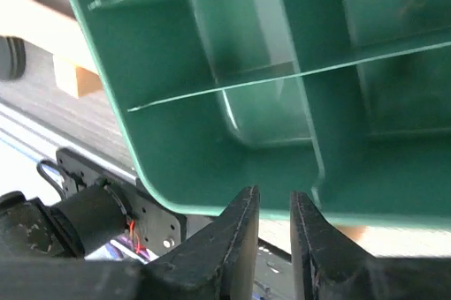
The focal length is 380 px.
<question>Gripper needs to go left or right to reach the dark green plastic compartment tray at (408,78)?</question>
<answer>Looks like right.</answer>
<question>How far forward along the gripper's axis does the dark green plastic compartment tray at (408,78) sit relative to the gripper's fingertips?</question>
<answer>About 0.084 m along the axis.</answer>
